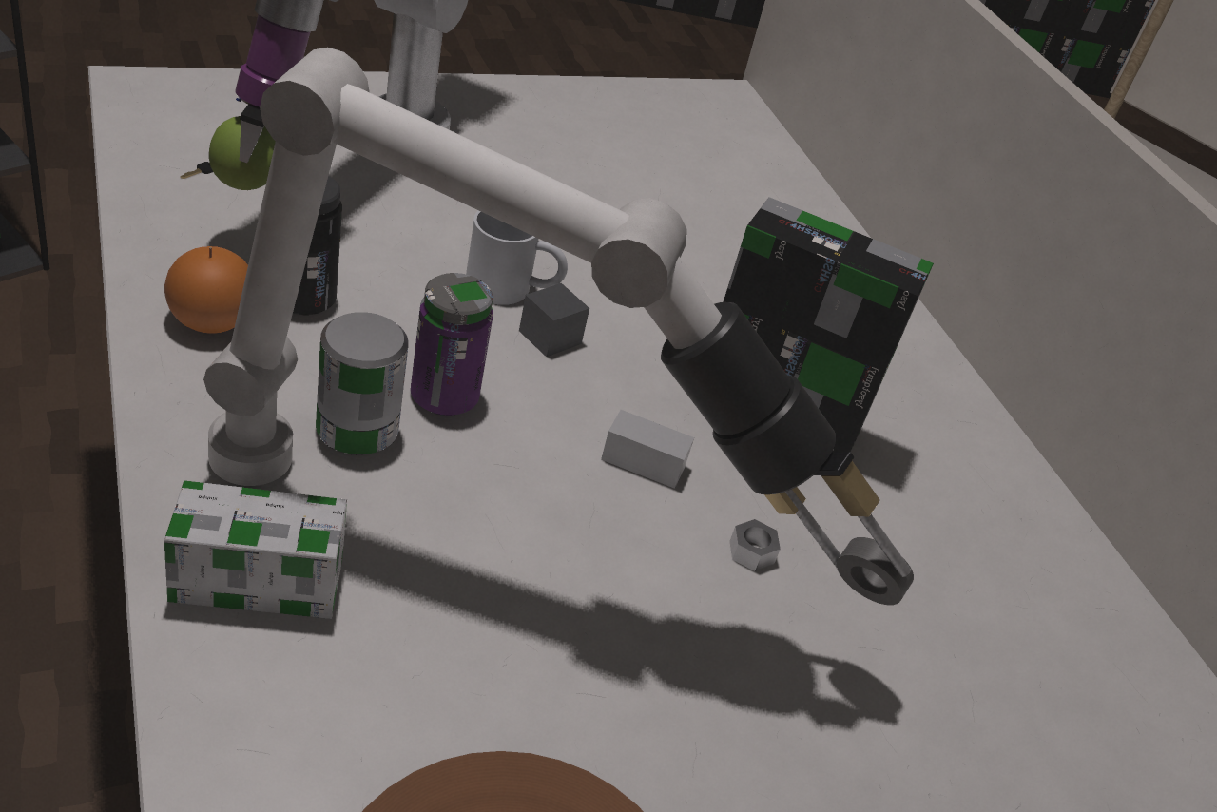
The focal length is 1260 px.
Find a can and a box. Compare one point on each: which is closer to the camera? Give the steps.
Can: pixel (360, 382), depth ≈ 106.1 cm
Box: pixel (255, 550), depth ≈ 92.9 cm
Comparison: 92.9 < 106.1
Answer: box
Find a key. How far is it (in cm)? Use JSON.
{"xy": [200, 168], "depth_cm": 140.3}
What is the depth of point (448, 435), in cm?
116.4
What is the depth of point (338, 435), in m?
1.103
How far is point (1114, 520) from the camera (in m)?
1.222
